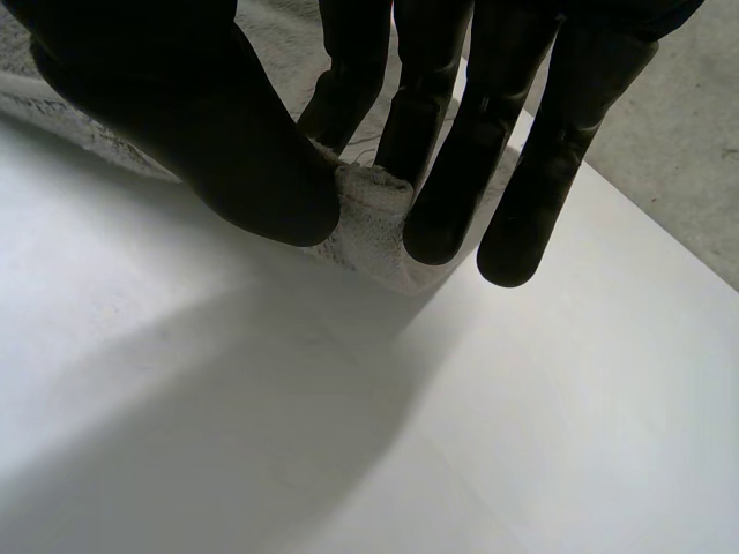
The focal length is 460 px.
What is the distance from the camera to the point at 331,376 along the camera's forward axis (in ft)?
0.59

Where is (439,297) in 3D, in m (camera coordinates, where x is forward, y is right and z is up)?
(0.245, 0.040, -0.013)

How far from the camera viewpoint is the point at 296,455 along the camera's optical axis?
0.498 ft

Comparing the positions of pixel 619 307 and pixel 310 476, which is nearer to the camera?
pixel 310 476

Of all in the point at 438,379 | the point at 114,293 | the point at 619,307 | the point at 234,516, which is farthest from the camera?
the point at 619,307

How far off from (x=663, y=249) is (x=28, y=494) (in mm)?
588

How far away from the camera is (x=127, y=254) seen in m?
0.17

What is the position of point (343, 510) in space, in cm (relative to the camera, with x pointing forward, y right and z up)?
(14.8, -0.7, -7.8)

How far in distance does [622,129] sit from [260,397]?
591 mm

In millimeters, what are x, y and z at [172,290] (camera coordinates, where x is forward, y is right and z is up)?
(168, -71, -6)

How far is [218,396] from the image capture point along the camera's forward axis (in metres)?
0.15

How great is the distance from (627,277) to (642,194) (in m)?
0.24

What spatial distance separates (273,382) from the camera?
165 mm

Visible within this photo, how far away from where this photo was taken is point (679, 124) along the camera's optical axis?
1.750 feet

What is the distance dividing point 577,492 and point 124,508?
186mm

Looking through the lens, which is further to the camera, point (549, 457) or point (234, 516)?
point (549, 457)

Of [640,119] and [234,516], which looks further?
[640,119]

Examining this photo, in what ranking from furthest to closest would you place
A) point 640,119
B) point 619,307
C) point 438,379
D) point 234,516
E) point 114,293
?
point 640,119, point 619,307, point 438,379, point 114,293, point 234,516

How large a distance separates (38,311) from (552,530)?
20.6 cm

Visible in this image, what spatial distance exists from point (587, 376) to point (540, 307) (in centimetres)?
4.9

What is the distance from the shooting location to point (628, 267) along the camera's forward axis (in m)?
0.42

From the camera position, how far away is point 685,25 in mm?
501

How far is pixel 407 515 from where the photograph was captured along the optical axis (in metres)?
0.16
